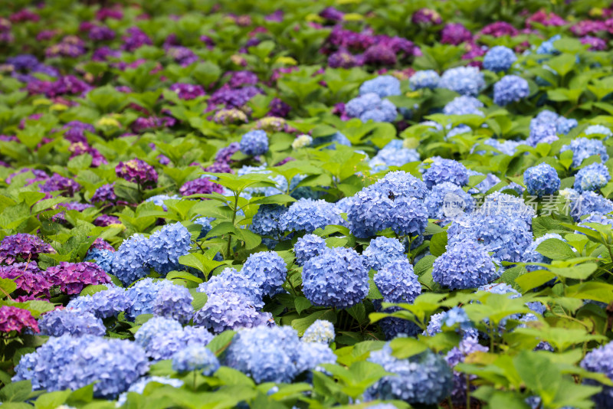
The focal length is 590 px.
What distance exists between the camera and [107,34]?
8.81m

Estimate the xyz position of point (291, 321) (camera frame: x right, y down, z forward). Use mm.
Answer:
(-73, 571, 2896)

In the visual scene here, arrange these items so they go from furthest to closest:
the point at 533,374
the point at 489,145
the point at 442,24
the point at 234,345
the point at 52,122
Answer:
the point at 442,24 → the point at 52,122 → the point at 489,145 → the point at 234,345 → the point at 533,374

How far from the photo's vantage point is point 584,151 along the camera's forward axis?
3898 millimetres

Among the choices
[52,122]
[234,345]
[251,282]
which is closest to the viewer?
[234,345]

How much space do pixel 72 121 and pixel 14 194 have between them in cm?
198

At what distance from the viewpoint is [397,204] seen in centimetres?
293

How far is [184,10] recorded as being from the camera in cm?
1041

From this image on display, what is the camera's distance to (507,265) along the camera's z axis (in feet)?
9.68

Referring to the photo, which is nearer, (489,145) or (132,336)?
(132,336)

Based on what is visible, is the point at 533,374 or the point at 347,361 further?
the point at 347,361

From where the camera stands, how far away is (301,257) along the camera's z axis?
2912mm

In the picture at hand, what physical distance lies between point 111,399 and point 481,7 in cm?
683

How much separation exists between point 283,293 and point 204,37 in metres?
5.70

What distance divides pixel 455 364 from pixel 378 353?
0.32 metres

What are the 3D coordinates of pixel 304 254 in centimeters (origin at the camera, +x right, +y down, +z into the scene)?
(-1, 24, 289)

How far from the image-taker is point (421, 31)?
287 inches

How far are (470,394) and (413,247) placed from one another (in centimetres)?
123

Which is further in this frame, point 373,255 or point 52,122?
point 52,122

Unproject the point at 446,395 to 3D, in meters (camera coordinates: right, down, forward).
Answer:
(0.52, 0.70, 2.19)

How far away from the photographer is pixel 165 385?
2.16m

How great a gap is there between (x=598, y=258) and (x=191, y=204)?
2.12m

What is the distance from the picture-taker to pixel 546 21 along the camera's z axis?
22.7 ft
